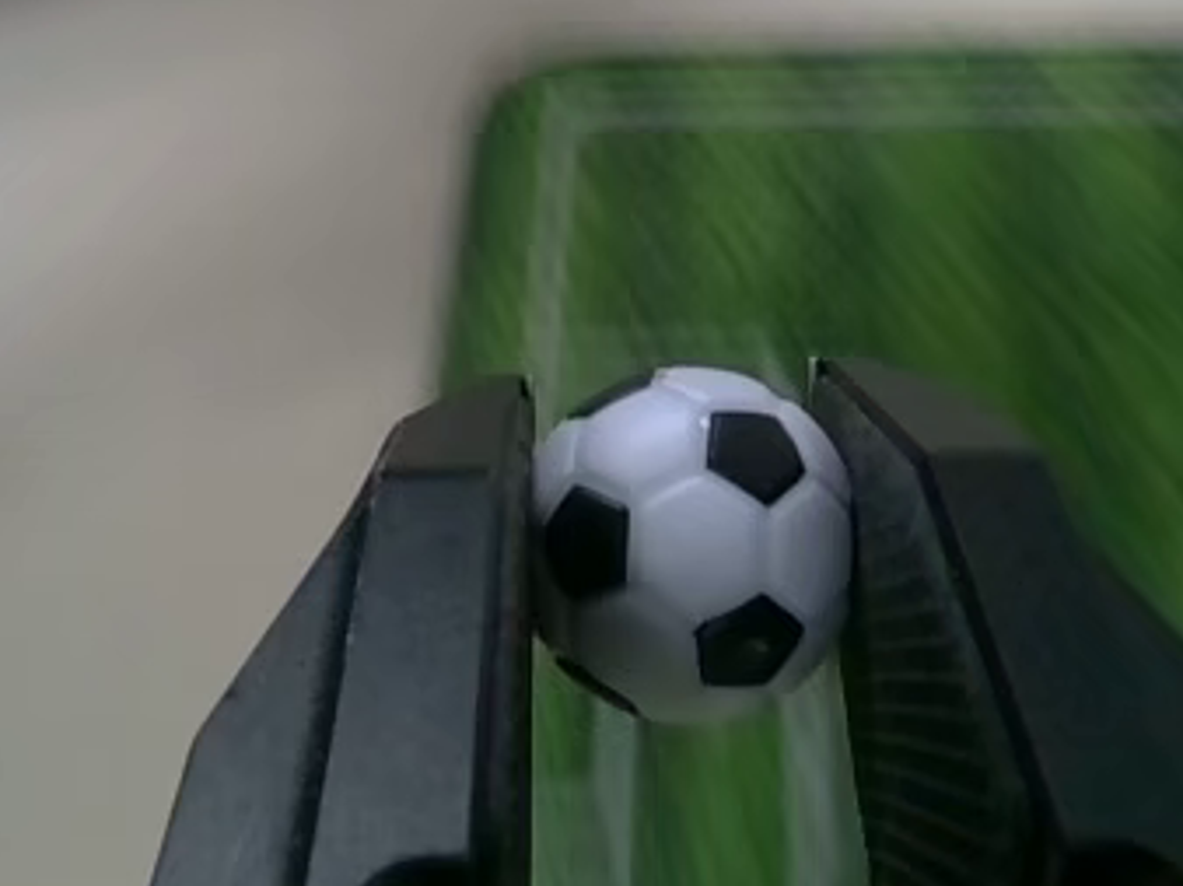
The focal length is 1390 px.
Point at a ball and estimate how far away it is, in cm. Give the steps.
Pixel: (698, 541)
Opposite edges: (685, 365), (700, 718)
Apparent size = √((700 − 685)² + (718 − 365)²) = 353 px
Physical size ≈ 2.3 cm
Distance from the camera = focal length × physical size / apparent size = 1390 × 2.3 / 353 = 9.1 cm
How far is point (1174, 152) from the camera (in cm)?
18.7
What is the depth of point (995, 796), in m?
0.06
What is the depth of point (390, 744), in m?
0.06
